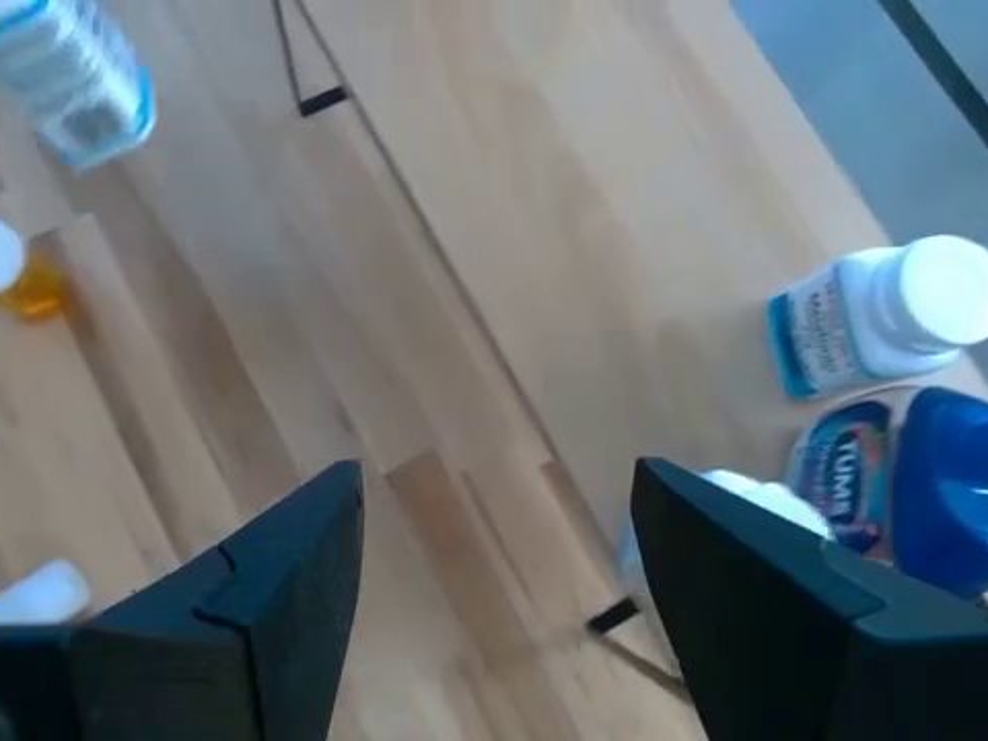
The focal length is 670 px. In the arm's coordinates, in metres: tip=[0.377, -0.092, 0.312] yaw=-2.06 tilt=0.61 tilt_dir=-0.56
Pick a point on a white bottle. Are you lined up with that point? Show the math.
White bottle: at (877, 320)
Spot straight below the gripper: (437, 527)
Error right in the picture ~ 0.149 m
Error up in the picture ~ 0.067 m
Picture right, in the arm's axes = (cos(yaw), sin(yaw)) = (cos(-2.06), sin(-2.06)) = (-0.470, -0.883)
Picture up, in the arm's axes = (-sin(yaw), cos(yaw)) = (0.883, -0.470)
Move = error right * picture right + error up * picture up = 0.149 * (-0.470, -0.883) + 0.067 * (0.883, -0.470) = (-0.011, -0.163) m
Goal = tip + move = (0.377, -0.092) + (-0.011, -0.163) = (0.366, -0.255) m
Distance to move = sqrt((-0.011)**2 + (-0.163)**2) = 0.163 m
Lined up (within 0.02 m)? 0.163 >= 0.02, so no
